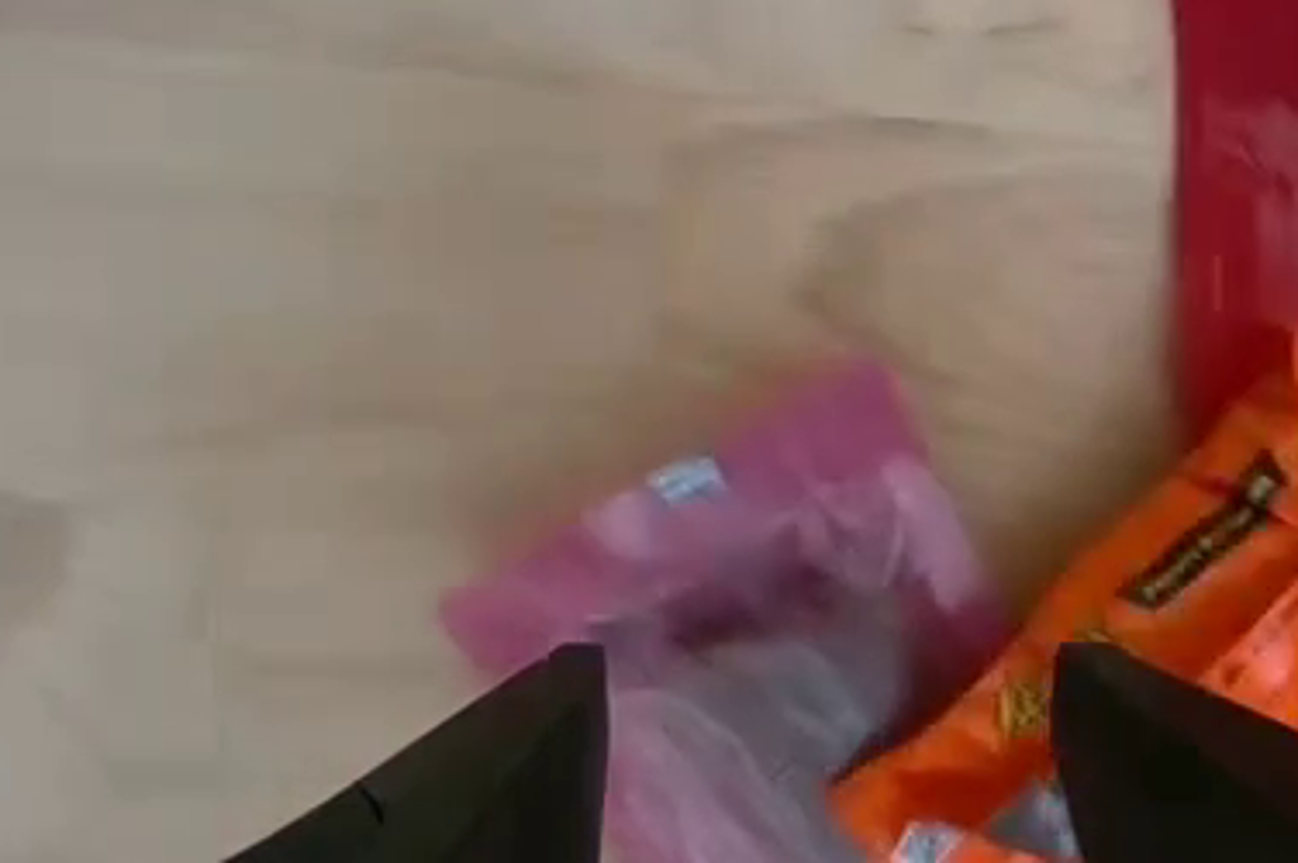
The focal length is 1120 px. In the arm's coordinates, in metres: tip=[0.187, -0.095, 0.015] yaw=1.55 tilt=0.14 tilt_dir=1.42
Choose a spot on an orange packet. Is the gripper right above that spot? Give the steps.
Orange packet: at (1165, 616)
Spot straight below the gripper: (782, 592)
Offset right in the image ≈ 0.041 m
Offset up in the image ≈ 0.000 m
Image right, in the arm's axes = (cos(yaw), sin(yaw)) = (cos(1.55), sin(1.55)) = (0.021, 1.000)
Image up, in the arm's axes = (-sin(yaw), cos(yaw)) = (-1.000, 0.021)
Move = offset right × image right + offset up × image up = 0.041 × (0.021, 1.000) + 0.000 × (-1.000, 0.021) = (0.001, 0.041) m
New position = tip + move = (0.187, -0.095) + (0.001, 0.041) = (0.188, -0.054) m
Distance to move = √(0.001² + 0.041²) = 0.041 m
Lined up (within 0.02 m)? 0.041 ≥ 0.02, so no
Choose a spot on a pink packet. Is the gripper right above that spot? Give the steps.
Pink packet: at (733, 616)
Spot straight below the gripper: (782, 592)
Offset right in the image ≈ -0.006 m
Offset up in the image ≈ -0.003 m
Image right, in the arm's axes = (cos(yaw), sin(yaw)) = (cos(1.55), sin(1.55)) = (0.021, 1.000)
Image up, in the arm's axes = (-sin(yaw), cos(yaw)) = (-1.000, 0.021)
Move = offset right × image right + offset up × image up = -0.006 × (0.021, 1.000) + (-0.003) × (-1.000, 0.021) = (0.003, -0.006) m
New position = tip + move = (0.187, -0.095) + (0.003, -0.006) = (0.190, -0.101) m
Distance to move = √(0.003² + (-0.006)²) = 0.007 m
Lined up (within 0.02 m)? 0.007 < 0.02, so yes
